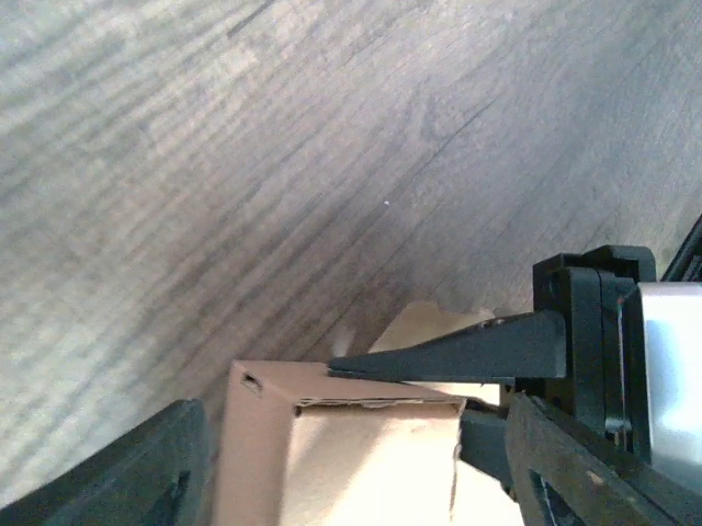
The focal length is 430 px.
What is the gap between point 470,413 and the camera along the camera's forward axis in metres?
0.14

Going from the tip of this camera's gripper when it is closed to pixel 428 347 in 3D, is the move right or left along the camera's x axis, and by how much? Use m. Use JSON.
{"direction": "right", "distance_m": 0.023}

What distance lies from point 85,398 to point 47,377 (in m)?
0.01

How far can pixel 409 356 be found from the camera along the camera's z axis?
14.2cm

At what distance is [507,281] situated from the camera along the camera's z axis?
0.25 meters

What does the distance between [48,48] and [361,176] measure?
0.13 meters

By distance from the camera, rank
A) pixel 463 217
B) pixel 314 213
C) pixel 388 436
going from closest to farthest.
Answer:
1. pixel 388 436
2. pixel 314 213
3. pixel 463 217

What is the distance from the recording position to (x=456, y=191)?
0.767 feet

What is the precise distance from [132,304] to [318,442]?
0.10 meters

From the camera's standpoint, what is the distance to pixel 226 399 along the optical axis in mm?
180

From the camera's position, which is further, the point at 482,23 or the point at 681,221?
the point at 681,221

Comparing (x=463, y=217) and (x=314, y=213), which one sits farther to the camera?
(x=463, y=217)

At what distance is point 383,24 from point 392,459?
197 mm

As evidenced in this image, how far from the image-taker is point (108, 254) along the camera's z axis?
0.16m

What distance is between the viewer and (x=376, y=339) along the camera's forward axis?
8.45 inches

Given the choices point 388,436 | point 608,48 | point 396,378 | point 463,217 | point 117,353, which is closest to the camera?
point 388,436

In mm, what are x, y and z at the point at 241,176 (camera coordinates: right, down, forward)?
(-49, -38, 184)

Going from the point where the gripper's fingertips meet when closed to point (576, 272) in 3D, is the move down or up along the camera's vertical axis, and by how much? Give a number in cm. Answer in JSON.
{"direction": "up", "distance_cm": 3.3}

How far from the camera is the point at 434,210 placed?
8.97 inches

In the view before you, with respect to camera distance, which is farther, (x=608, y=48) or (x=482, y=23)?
(x=608, y=48)

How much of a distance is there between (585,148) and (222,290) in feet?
0.80

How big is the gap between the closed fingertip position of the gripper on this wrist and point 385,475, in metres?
0.03

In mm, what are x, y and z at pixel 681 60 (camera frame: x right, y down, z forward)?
(249, -157, 324)

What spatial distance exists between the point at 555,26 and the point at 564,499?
28.1 centimetres

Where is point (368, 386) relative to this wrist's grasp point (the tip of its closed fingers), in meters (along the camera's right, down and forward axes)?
(0.003, 0.003, 0.042)

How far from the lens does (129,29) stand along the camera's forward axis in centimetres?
16.3

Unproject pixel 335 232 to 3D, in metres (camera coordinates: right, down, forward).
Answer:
(-0.010, -0.016, 0.203)
